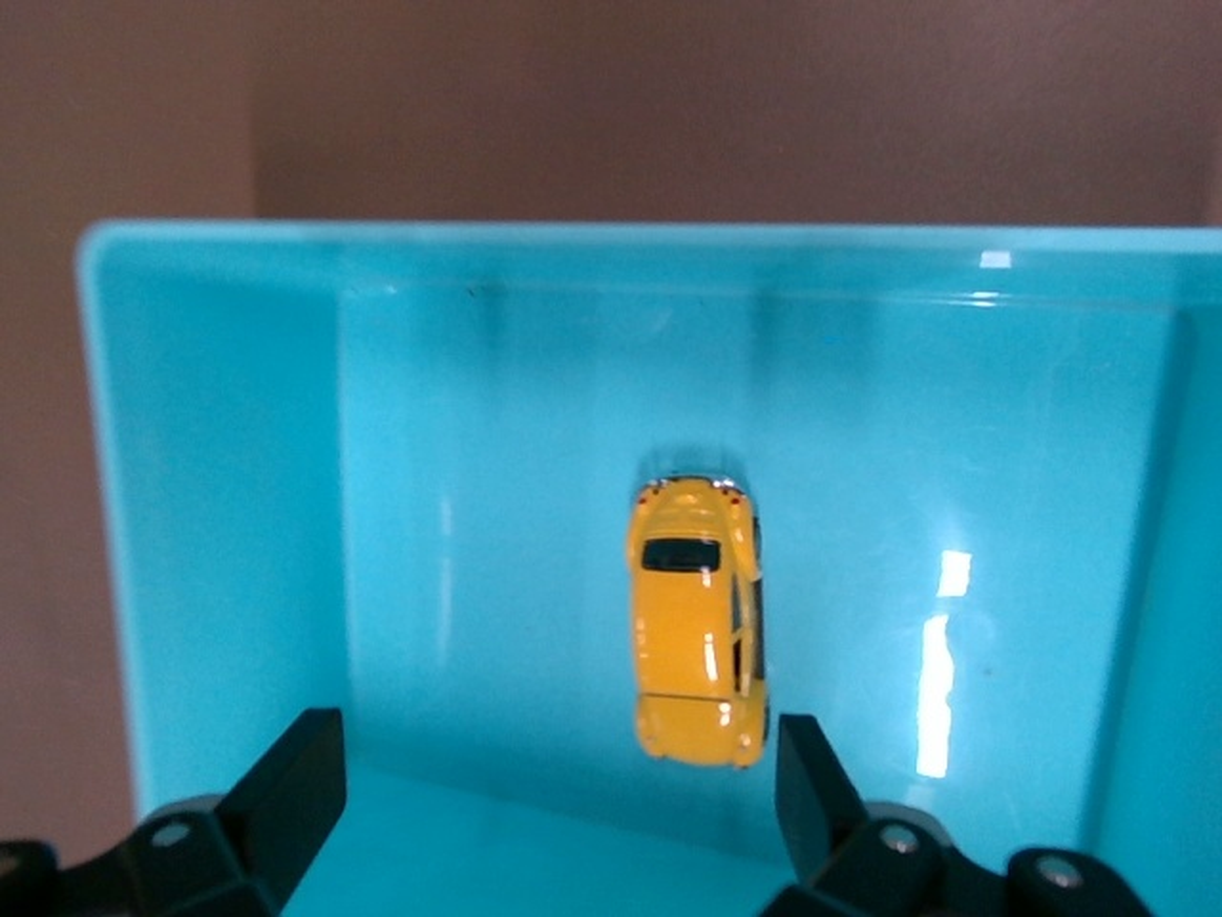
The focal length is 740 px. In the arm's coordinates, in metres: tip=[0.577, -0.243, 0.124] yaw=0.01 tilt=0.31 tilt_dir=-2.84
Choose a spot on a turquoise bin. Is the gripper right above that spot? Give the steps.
Turquoise bin: pixel (379, 438)
Spot straight below the gripper: (657, 589)
Gap right in the picture ~ -0.127 m
Gap up in the picture ~ 0.040 m
Picture right, in the arm's axes = (cos(yaw), sin(yaw)) = (cos(0.01), sin(0.01)) = (1.000, 0.010)
Picture up, in the arm's axes = (-sin(yaw), cos(yaw)) = (-0.010, 1.000)
Move = gap right * picture right + gap up * picture up = -0.127 * (1.000, 0.010) + 0.040 * (-0.010, 1.000) = (-0.127, 0.039) m
Goal = tip + move = (0.577, -0.243) + (-0.127, 0.039) = (0.450, -0.204) m
Length of the move = sqrt((-0.127)**2 + 0.039**2) = 0.133 m
Lined up (within 0.02 m)? 0.133 >= 0.02, so no
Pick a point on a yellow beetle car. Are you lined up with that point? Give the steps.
Yellow beetle car: pixel (694, 530)
Spot straight below the gripper: (657, 589)
Gap right in the picture ~ 0.010 m
Gap up in the picture ~ 0.020 m
Picture right, in the arm's axes = (cos(yaw), sin(yaw)) = (cos(0.01), sin(0.01)) = (1.000, 0.010)
Picture up, in the arm's axes = (-sin(yaw), cos(yaw)) = (-0.010, 1.000)
Move = gap right * picture right + gap up * picture up = 0.010 * (1.000, 0.010) + 0.020 * (-0.010, 1.000) = (0.010, 0.020) m
Goal = tip + move = (0.577, -0.243) + (0.010, 0.020) = (0.587, -0.223) m
Length of the move = sqrt(0.010**2 + 0.020**2) = 0.022 m
Lined up (within 0.02 m)? 0.022 >= 0.02, so no
